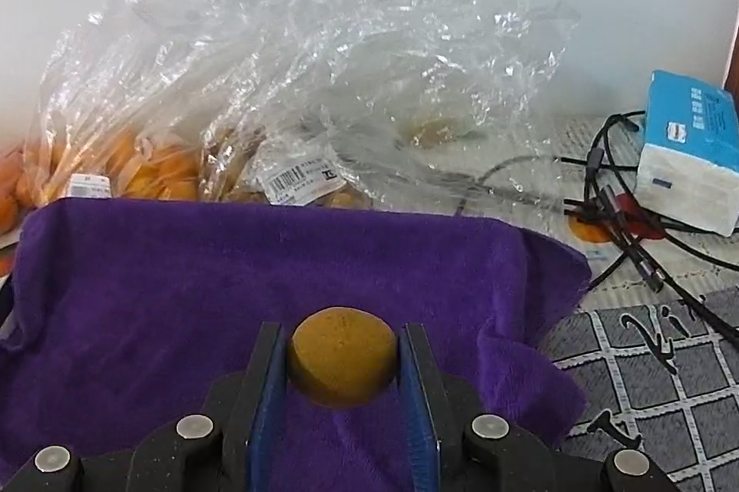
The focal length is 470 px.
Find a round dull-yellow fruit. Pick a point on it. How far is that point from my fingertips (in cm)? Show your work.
Where the fingertips would meet: pixel (345, 347), depth ≈ 12.9 cm
Round dull-yellow fruit: pixel (342, 354), depth ≈ 10.8 cm
Forward = object depth − fingertip depth = 10.8 − 12.9 = -2.1 cm
Right of the fingertips ≈ -0.1 cm
Down from the fingertips ≈ -0.4 cm
Total distance = √(forward² + right² + down²) = √((-2.1)² + (-0.1)² + (-0.4)²) = 2.1 cm
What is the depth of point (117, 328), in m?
0.273
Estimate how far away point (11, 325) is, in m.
0.260
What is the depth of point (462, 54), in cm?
27.5
